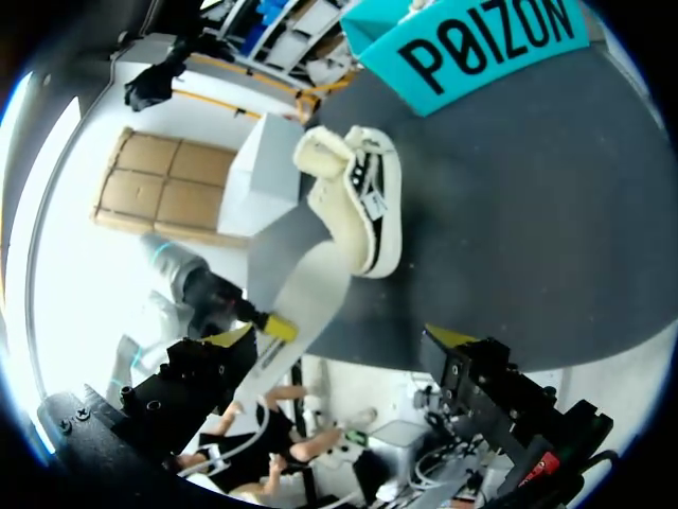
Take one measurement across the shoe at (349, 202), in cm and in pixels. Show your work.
True size ≈ 13.5 cm
Opposite edges: (308, 202), (399, 202)
Size in the image = 399 - 308 = 91 px
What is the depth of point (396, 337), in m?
0.30
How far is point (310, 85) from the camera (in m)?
2.04
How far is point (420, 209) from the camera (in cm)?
29.9
